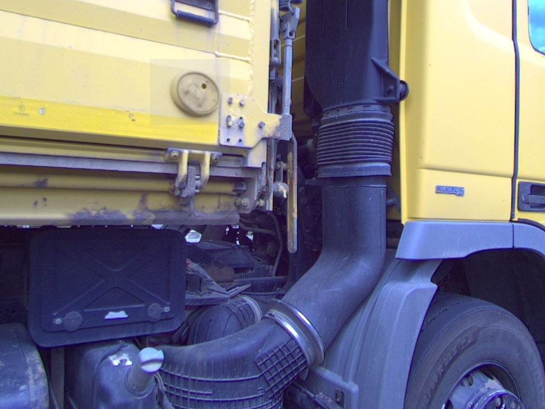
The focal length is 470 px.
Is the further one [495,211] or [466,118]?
[495,211]

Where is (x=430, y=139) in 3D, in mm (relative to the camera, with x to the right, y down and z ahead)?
(485, -193, 1485)

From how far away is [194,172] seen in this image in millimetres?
1104

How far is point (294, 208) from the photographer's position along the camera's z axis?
7.08 feet

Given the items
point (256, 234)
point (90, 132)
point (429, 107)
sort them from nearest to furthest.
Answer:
point (90, 132) → point (429, 107) → point (256, 234)

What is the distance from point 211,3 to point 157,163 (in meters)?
0.41

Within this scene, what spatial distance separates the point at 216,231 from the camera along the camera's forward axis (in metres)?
3.18

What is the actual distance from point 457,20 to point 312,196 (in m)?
0.80

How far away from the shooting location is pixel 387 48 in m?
1.63

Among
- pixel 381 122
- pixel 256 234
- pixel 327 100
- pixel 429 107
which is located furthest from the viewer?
pixel 256 234

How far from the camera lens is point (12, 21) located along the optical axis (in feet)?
3.86

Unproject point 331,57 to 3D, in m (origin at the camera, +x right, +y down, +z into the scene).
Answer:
(0.22, -0.53, 1.76)

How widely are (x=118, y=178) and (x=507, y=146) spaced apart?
1.51 m

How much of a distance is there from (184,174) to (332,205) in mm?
759

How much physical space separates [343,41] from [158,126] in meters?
0.76

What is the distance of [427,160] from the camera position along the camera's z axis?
4.92 ft

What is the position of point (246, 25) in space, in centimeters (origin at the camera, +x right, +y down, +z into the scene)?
(-7, -45, 121)

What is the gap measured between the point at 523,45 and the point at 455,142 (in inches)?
25.1

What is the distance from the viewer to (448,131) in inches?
65.0

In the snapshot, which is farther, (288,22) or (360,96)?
(360,96)

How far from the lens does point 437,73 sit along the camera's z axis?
171 centimetres

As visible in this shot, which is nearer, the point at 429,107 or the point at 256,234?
the point at 429,107

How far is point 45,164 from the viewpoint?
1039 mm
